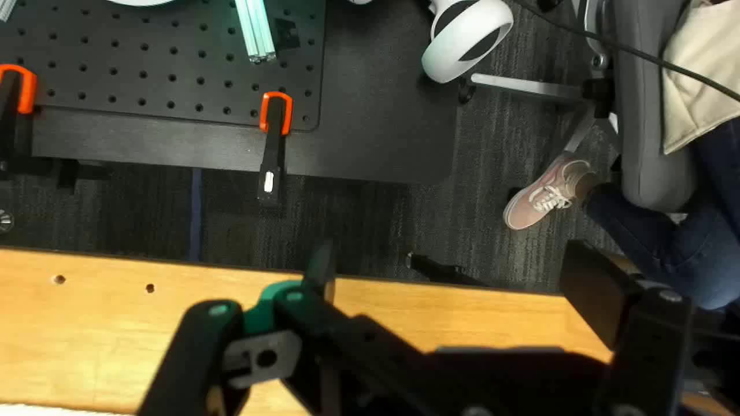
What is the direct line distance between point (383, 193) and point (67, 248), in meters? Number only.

0.840

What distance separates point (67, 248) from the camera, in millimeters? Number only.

1097

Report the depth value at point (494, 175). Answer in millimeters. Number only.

1273

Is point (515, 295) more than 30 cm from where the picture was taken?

Yep

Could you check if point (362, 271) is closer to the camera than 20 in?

Nope

